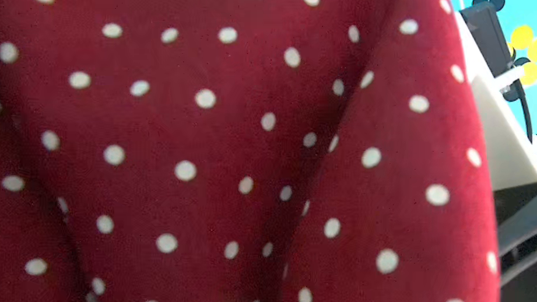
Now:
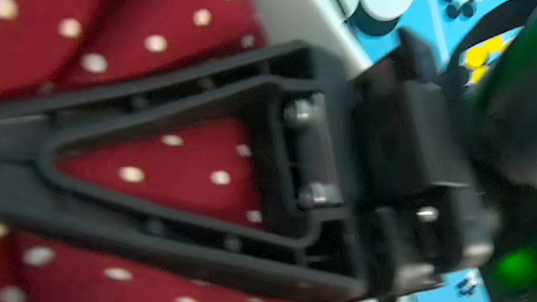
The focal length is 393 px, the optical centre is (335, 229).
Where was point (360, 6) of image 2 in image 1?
out of view
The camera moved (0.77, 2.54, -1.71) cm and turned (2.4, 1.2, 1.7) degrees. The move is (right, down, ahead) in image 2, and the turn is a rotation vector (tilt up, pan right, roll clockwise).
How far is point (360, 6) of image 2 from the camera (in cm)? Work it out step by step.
Match in image 1: out of view, so can't triangulate
Depth by eye ≈ 55.0 cm
